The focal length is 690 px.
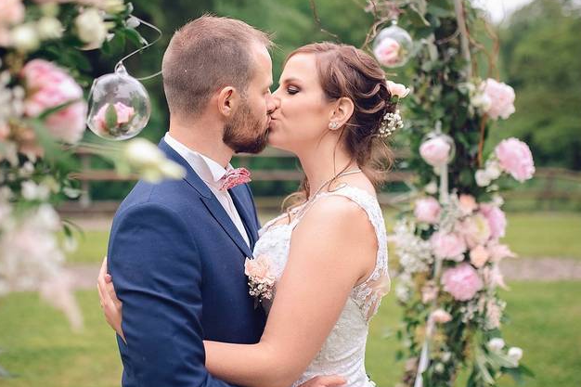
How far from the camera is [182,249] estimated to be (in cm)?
210

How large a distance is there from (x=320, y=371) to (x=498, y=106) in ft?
5.79

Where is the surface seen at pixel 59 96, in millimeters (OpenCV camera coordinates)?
(-425, -178, 1243)

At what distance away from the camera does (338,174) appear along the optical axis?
105 inches

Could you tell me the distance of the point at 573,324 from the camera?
865 centimetres

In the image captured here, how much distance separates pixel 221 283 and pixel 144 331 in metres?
0.37

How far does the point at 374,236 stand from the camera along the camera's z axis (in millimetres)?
2444

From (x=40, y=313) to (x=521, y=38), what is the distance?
115ft

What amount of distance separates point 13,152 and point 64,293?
0.96ft

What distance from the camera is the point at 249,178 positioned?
2.66 meters

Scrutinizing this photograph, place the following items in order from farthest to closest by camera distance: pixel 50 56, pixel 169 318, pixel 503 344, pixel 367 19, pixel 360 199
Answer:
pixel 367 19
pixel 503 344
pixel 360 199
pixel 169 318
pixel 50 56

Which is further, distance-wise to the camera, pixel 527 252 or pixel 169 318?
pixel 527 252

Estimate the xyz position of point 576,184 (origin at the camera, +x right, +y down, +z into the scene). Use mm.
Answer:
(9384, -315, 22933)

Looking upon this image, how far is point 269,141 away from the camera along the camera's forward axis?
2.74 metres

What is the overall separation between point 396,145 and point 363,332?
2.15 metres

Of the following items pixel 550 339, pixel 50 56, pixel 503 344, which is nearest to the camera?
pixel 50 56

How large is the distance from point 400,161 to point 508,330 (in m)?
4.92

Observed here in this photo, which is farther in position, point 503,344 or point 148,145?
point 503,344

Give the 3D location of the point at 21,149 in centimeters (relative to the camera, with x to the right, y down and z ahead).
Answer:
(-51, -8, 127)

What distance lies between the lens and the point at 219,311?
2.27 meters

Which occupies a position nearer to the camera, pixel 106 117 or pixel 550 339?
pixel 106 117

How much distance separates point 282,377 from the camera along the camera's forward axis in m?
2.19

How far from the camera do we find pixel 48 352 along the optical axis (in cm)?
715
